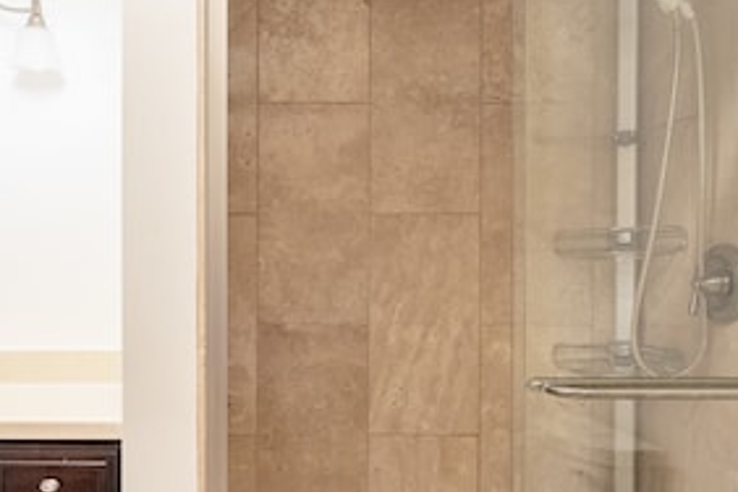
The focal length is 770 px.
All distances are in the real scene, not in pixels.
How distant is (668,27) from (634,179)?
282 mm

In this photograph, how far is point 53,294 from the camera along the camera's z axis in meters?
2.13

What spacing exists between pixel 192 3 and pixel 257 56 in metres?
1.01

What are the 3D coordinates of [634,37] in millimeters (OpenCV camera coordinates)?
(471, -378, 1568)

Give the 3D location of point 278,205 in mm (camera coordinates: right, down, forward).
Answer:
(-272, -115, 2247)

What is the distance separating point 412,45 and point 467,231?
0.56m

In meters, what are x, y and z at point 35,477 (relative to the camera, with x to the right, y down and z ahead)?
(-0.74, 0.52, 1.59)

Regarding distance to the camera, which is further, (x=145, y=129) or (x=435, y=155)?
(x=435, y=155)

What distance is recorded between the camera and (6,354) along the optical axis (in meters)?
2.05

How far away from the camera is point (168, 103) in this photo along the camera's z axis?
4.05 ft

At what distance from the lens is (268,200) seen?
88.2 inches

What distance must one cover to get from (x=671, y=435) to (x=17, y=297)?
168 cm

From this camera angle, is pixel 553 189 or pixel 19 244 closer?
pixel 553 189

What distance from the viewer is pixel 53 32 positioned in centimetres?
216

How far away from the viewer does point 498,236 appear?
7.79 feet

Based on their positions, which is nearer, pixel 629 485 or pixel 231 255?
pixel 629 485

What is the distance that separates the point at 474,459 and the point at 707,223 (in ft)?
3.35

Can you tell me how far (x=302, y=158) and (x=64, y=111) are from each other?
71cm

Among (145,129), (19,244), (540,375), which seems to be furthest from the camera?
(19,244)

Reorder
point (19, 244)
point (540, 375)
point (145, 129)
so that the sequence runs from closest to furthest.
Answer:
1. point (145, 129)
2. point (540, 375)
3. point (19, 244)

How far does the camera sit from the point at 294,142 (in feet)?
7.43

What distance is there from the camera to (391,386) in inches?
89.8

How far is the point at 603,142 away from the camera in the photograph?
1.56m
